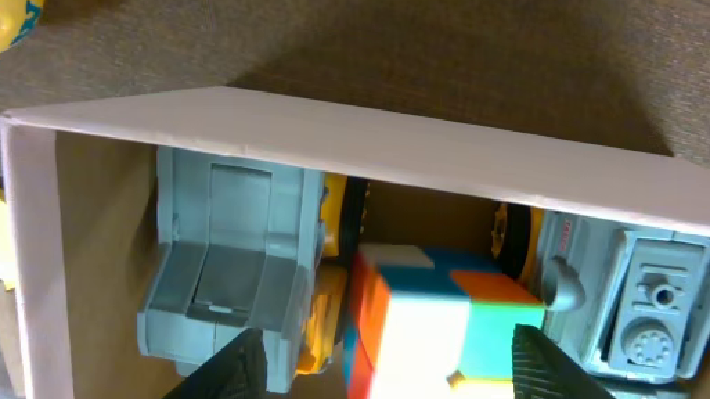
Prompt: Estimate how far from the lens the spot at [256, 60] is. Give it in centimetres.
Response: In camera coordinates, the spot at [256, 60] has a depth of 18.1 centimetres.

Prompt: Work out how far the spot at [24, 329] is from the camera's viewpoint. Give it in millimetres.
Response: In camera coordinates, the spot at [24, 329] has a depth of 104 millimetres.

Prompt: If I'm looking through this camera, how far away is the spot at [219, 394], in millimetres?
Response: Along the camera's viewing axis, the spot at [219, 394] is 74 millimetres out.

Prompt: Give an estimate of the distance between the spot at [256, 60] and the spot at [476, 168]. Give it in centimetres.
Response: The distance from the spot at [256, 60] to the spot at [476, 168] is 11.8 centimetres.

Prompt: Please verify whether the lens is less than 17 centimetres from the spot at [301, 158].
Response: yes

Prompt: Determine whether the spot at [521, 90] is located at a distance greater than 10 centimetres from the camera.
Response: yes

